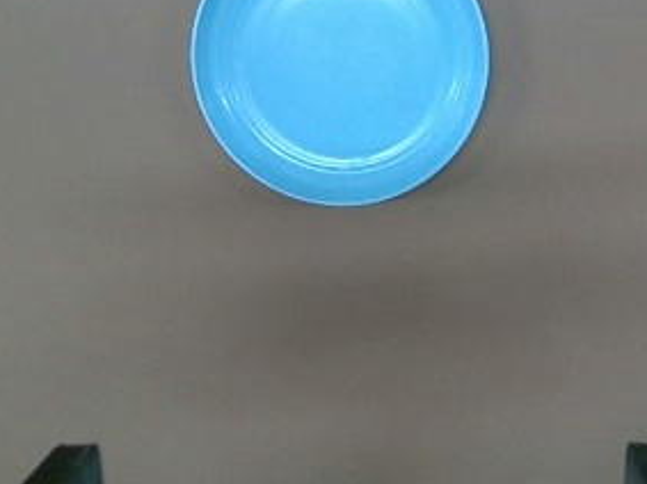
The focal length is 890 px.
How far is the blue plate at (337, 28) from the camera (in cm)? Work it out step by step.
Actual size ≈ 19.5 cm
Opposite edges: (193, 57), (488, 57)
Apparent size = 488 - 193 = 295 px
Distance from the camera = focal length * actual size / apparent size = 890 * 19.5 / 295 = 58.8 cm
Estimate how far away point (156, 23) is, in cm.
60.2
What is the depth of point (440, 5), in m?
0.592
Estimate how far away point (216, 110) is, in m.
0.596
